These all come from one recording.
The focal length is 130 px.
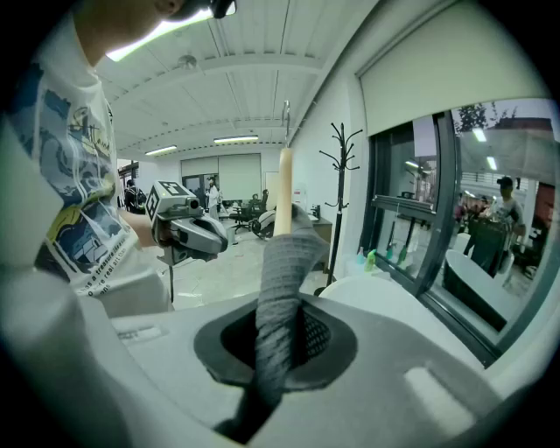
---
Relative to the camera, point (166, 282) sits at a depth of 4.5 ft.
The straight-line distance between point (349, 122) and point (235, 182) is 14.2 ft.
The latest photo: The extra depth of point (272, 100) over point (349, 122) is 2.9 ft.
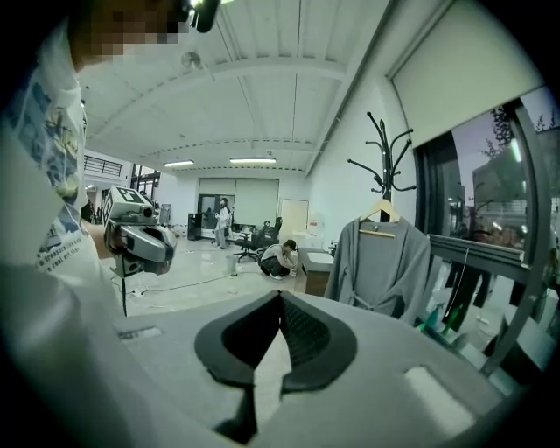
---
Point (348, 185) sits 4.8 ft from the camera.
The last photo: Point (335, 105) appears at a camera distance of 4.3 ft.
